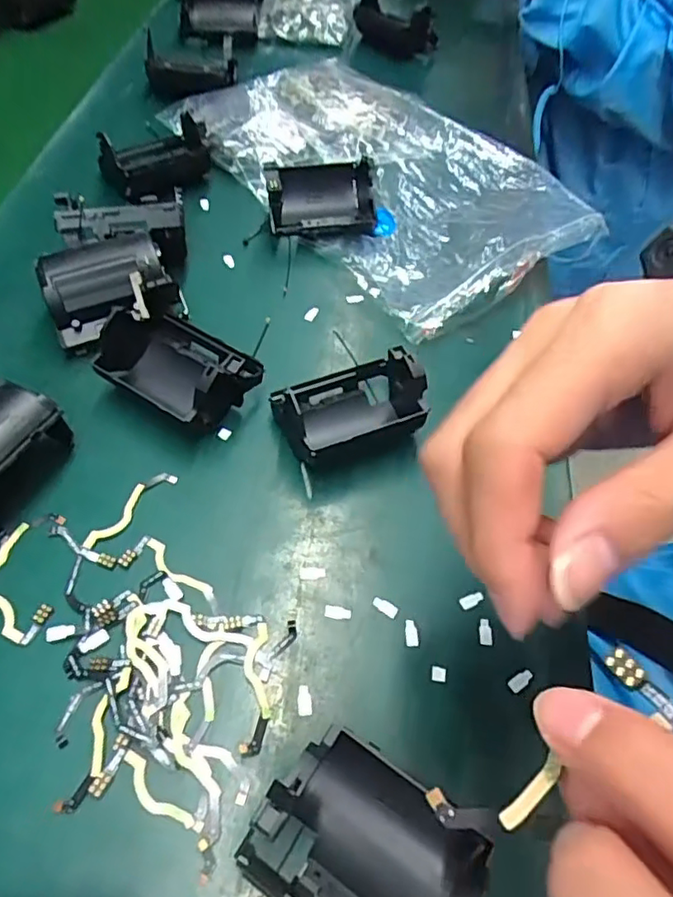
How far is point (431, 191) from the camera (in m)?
0.419
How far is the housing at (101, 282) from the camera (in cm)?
33.6
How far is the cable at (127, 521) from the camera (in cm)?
27.9
